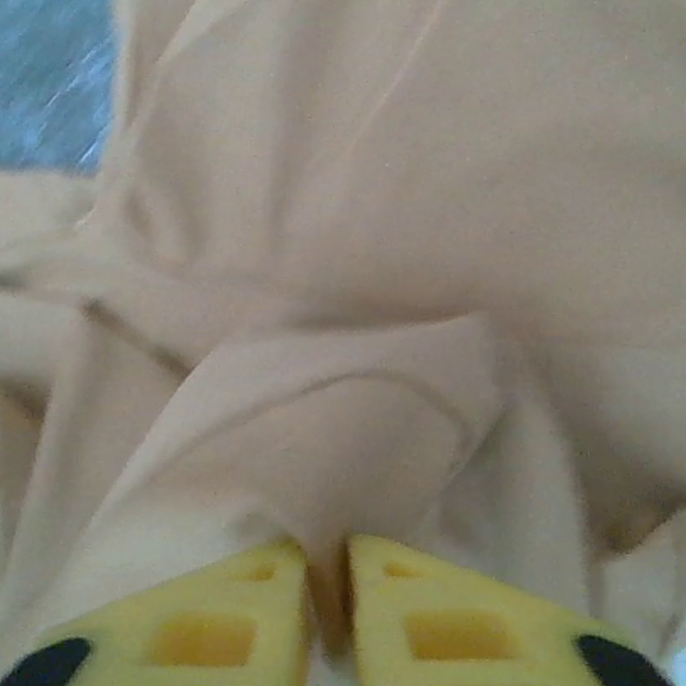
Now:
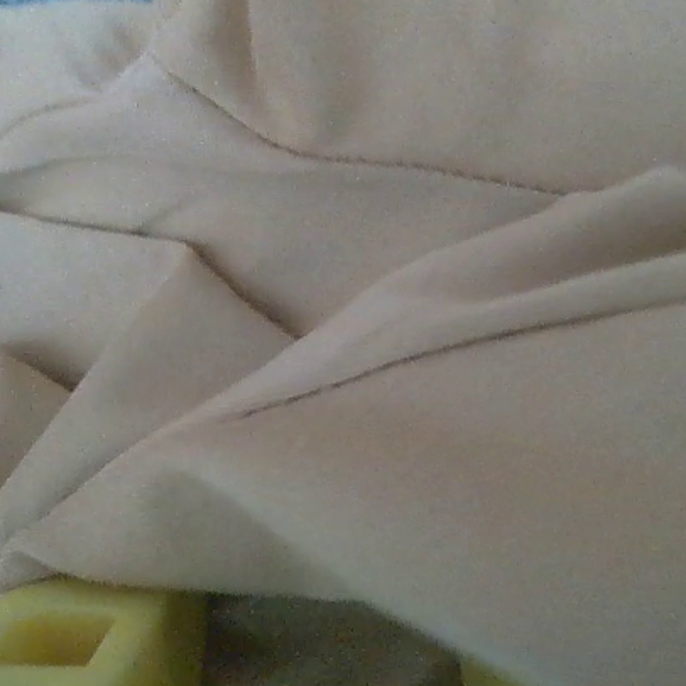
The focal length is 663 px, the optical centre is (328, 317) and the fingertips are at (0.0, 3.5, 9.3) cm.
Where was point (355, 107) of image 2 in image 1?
[204, 246]
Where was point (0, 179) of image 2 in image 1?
[8, 272]
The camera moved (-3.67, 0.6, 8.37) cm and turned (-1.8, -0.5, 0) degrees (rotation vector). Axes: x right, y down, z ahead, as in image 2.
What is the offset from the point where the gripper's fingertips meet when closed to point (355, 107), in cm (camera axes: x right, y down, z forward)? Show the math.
In image 1: (204, 246)
Lens distortion: small
With the camera's turn undone = (204, 246) rotated by (1.8, 0.5, 0) degrees = (210, 225)
Shift in x = 210 - 355 = -145 px
Pixels from centre = 210 - 328 = -118 px
Depth = (focal length × move right - pixels from centre × move ahead) / shift = (663 × (-3.67) - (-118) × 8.37) / (-145) = (-2433.21 - (-987.66)) / (-145) = -1445.55 / (-145) = 10.0 cm
Right of the camera = (x - centre x) × depth / focal length = (355 - 328) × 10.0 / 663 = 0.4 cm
Down from the camera = (y - centre y) × depth / focal length = (107 - 317) × 10.0 / 663 = -3.2 cm
From the fingertips = (right, down, depth) - fingertips = (0.4, -3.2, 10.0) - (0.0, 3.5, 9.3) = (0.4, -6.7, 0.7) cm
Between the fingers? no
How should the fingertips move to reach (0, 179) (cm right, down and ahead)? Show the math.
In image 1: (8, 272)
Lens distortion: small
With the camera's turn undone = (8, 272) rotated by (1.8, 0.5, 0) degrees = (14, 251)
Shift in y = 251 - 179 = 72 px
Pixels from centre = 251 - 317 = -66 px
Depth = (focal length × move down - pixels from centre × move ahead) / shift = (663 × 0.6 - (-66) × 8.37) / 72 = (397.8 - (-552.42)) / 72 = 950.22 / 72 = 13.2 cm
Right of the camera = (x - centre x) × depth / focal length = (0 - 328) × 13.2 / 663 = -6.5 cm
Down from the camera = (y - centre y) × depth / focal length = (179 - 317) × 13.2 / 663 = -2.7 cm
From the fingertips = (right, down, depth) - fingertips = (-6.5, -2.7, 13.2) - (0.0, 3.5, 9.3) = (-6.5, -6.2, 3.9) cm
Between the fingers? no
